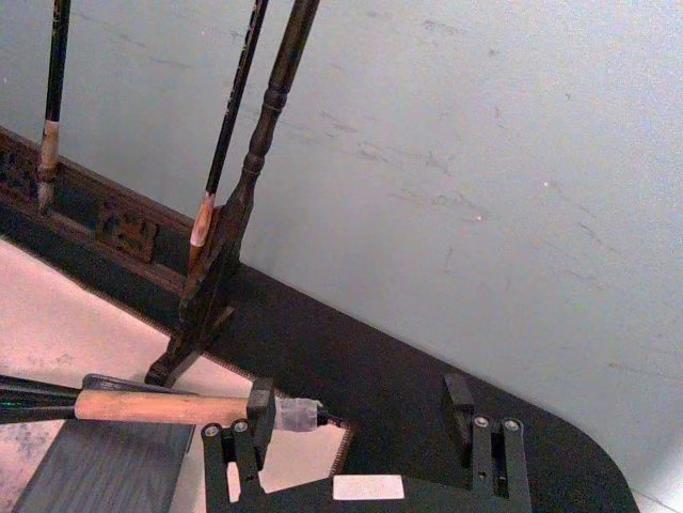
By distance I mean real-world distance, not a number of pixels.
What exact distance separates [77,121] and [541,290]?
21.08 inches

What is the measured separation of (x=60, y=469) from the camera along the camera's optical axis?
18.1 cm

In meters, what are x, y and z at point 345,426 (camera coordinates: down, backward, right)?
(0.127, -0.312, 0.005)

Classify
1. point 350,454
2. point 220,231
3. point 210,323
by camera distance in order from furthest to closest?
point 210,323, point 350,454, point 220,231

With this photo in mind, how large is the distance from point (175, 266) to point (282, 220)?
0.527 feet

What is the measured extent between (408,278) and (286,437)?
207 millimetres

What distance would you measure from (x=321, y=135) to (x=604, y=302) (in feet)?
1.024

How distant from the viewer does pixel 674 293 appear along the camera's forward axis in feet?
1.225

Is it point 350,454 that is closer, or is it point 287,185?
point 350,454

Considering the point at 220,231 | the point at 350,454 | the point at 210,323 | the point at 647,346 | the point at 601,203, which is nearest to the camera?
the point at 220,231

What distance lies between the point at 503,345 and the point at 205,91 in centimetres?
40.1

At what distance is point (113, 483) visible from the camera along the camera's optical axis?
183 mm

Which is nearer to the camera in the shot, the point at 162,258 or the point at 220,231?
the point at 220,231

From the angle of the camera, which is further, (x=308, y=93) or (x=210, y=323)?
(x=308, y=93)

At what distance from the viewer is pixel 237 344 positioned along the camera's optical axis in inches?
14.11

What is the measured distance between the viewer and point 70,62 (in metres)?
0.455

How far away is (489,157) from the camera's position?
37.5cm

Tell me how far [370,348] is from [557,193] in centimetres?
22.4

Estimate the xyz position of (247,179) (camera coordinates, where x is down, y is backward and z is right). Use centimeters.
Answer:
(-4.9, -26.3, -5.7)

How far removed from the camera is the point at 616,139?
1.130 ft

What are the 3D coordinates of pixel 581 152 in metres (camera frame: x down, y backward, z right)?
(-0.089, -0.354, 0.206)

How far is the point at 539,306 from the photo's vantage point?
410mm

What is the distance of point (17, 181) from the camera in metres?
0.313
